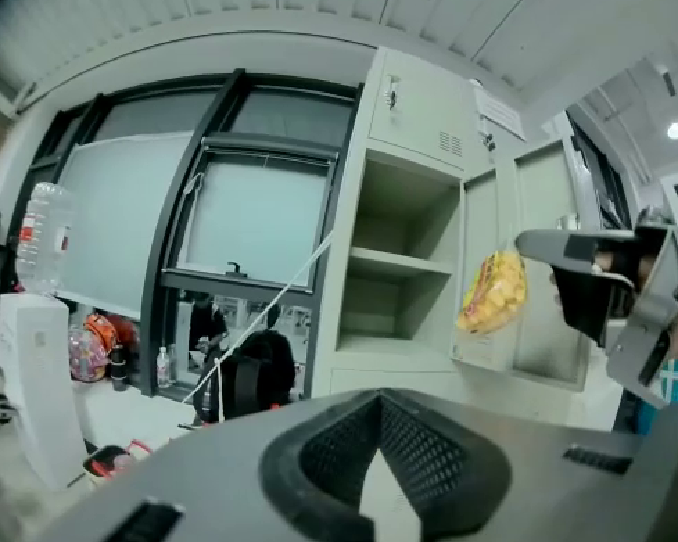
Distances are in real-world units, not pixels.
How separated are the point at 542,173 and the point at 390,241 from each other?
1.909ft

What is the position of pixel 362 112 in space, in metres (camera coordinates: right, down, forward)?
(0.042, -0.371, 0.429)

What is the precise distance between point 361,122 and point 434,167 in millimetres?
195

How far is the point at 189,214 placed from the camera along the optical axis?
3.562 feet

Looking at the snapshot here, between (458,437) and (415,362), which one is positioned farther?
(415,362)

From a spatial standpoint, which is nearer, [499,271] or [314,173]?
[499,271]

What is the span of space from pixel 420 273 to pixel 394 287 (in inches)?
9.92

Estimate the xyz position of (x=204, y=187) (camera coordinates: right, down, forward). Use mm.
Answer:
(-800, -493, 1132)

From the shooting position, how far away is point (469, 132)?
0.460 metres

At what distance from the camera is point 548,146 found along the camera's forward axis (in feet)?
0.740

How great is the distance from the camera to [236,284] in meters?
1.025

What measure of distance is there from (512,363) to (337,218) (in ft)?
1.287

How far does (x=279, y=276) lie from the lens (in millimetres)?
1105

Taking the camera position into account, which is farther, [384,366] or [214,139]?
[214,139]

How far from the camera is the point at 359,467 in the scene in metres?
0.072

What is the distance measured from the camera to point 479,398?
35.6 cm

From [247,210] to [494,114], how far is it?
3.966ft

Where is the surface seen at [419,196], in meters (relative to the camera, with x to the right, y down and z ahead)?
(0.225, -0.220, 0.558)

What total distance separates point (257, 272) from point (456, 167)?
101.0 cm

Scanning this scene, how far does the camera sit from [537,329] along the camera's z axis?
0.718 ft

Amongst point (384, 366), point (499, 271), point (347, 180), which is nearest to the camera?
point (499, 271)

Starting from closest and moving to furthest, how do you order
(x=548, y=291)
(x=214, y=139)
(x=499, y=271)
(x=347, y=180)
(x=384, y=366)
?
(x=499, y=271) < (x=548, y=291) < (x=384, y=366) < (x=347, y=180) < (x=214, y=139)

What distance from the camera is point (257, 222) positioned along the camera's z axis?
1138 millimetres
